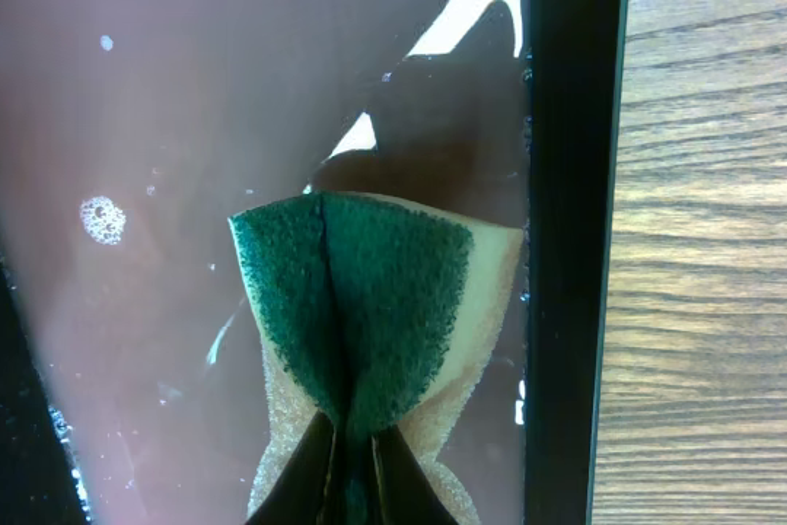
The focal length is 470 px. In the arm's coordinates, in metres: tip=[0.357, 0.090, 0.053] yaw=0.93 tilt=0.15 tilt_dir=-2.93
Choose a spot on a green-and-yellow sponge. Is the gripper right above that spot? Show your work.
Green-and-yellow sponge: pixel (363, 308)
Spot straight below the gripper: (350, 434)
Offset right in the picture ≈ 0.001 m
Offset up in the picture ≈ 0.023 m
Picture right, in the arm's axes = (cos(yaw), sin(yaw)) = (cos(0.93), sin(0.93)) = (0.598, 0.802)
Picture up, in the arm's axes = (-sin(yaw), cos(yaw)) = (-0.802, 0.598)
Move = offset right · picture right + offset up · picture up = 0.001 · (0.598, 0.802) + 0.023 · (-0.802, 0.598) = (-0.018, 0.015) m
New position = tip + move = (0.357, 0.090) + (-0.018, 0.015) = (0.339, 0.105) m
Distance to move = √((-0.018)² + 0.015²) = 0.023 m
Lined up (within 0.02 m)? 0.023 ≥ 0.02, so no
